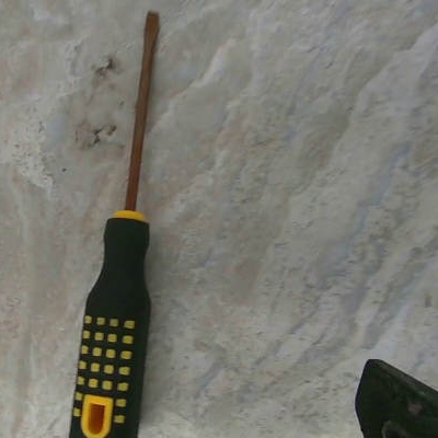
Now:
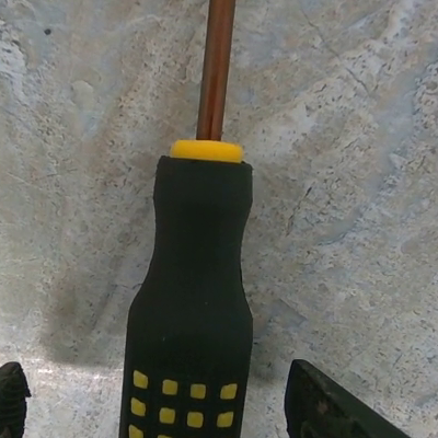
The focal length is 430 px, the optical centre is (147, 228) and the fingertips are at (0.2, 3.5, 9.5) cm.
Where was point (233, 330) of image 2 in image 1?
[133, 292]
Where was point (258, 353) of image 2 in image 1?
[164, 332]
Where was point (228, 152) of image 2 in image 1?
[137, 215]
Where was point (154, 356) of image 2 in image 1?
[96, 308]
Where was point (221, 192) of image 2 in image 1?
[134, 233]
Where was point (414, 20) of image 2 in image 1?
[225, 161]
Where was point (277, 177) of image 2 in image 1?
[169, 234]
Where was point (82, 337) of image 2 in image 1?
[69, 324]
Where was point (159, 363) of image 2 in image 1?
[96, 309]
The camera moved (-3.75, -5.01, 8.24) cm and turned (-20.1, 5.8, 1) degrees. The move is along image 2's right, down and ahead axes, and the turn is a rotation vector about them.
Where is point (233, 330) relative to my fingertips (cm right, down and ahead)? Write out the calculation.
In image 1: (133, 292)
Lens distortion: small
With the camera's turn undone = (133, 292) rotated by (20.1, -5.8, -1) degrees = (88, 140)
Parallax in y = 140 − 330 = -190 px
Pixels from centre = 140 − 228 = -88 px
Depth = (focal length × move down − pixels from centre × move ahead) ÷ parallax = (430 × (-5.01) − (-88) × 8.24) ÷ (-190) = (-2154.3 − (-725.12)) ÷ (-190) = -1429.18 ÷ (-190) = 7.5 cm
Right of the camera = (x − centre x) × depth ÷ focal length = (233 − 147) × 7.5 ÷ 430 = 1.5 cm
Down from the camera = (y − centre y) × depth ÷ focal length = (330 − 228) × 7.5 ÷ 430 = 1.8 cm
From the fingertips = (right, down, depth) − fingertips = (1.5, 1.8, 7.5) − (0.2, 3.5, 9.5) = (1.3, -1.7, -2.0) cm
Between the fingers? no
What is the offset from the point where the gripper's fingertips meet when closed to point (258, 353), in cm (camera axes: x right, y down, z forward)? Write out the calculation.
In image 1: (164, 332)
Lens distortion: small
With the camera's turn undone = (164, 332) rotated by (20.1, -5.8, -1) degrees = (121, 179)
Parallax in y = 179 − 353 = -174 px
Pixels from centre = 179 − 228 = -49 px
Depth = (focal length × move down − pixels from centre × move ahead) ÷ parallax = (430 × (-5.01) − (-49) × 8.24) ÷ (-174) = (-2154.3 − (-403.76)) ÷ (-174) = -1750.54 ÷ (-174) = 10.1 cm
Right of the camera = (x − centre x) × depth ÷ focal length = (258 − 147) × 10.1 ÷ 430 = 2.6 cm
Down from the camera = (y − centre y) × depth ÷ focal length = (353 − 228) × 10.1 ÷ 430 = 2.9 cm
From the fingertips = (right, down, depth) − fingertips = (2.6, 2.9, 10.1) − (0.2, 3.5, 9.5) = (2.4, -0.6, 0.6) cm
Between the fingers? maybe
